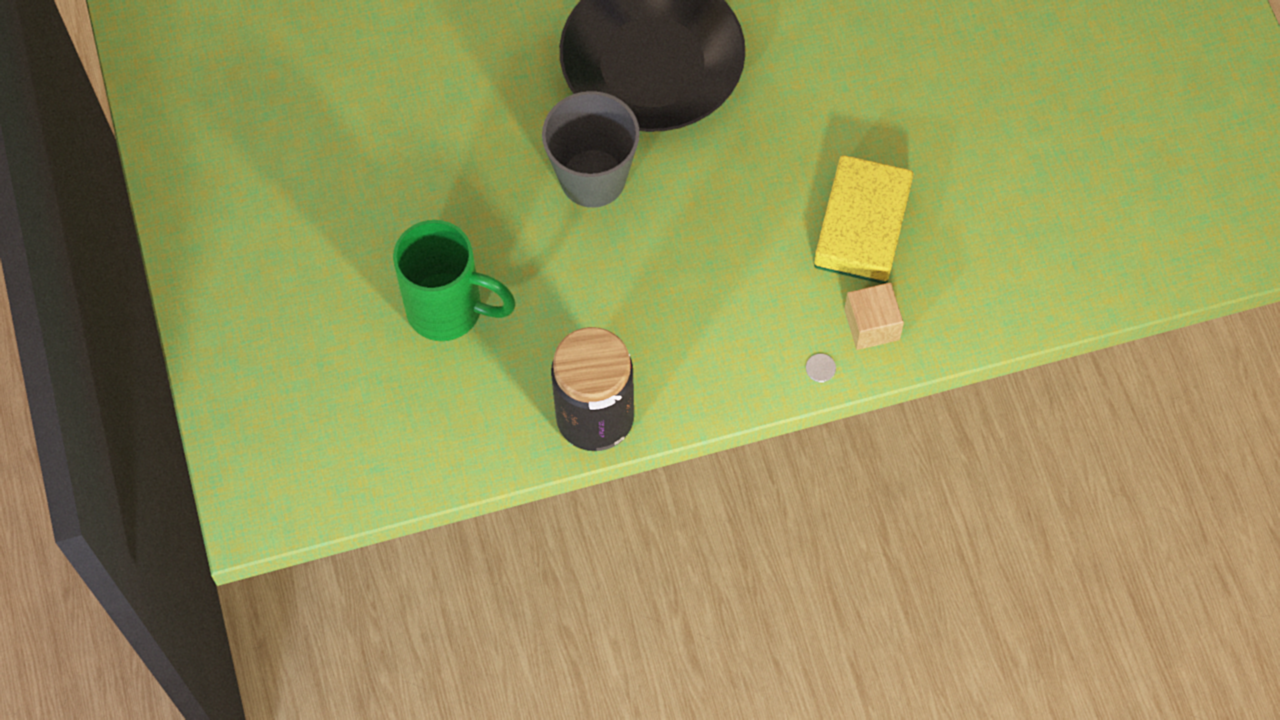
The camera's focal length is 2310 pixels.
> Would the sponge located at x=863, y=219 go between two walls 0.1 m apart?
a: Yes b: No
a
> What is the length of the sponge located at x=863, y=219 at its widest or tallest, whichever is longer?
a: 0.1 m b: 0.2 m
a
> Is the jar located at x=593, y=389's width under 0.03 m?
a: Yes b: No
b
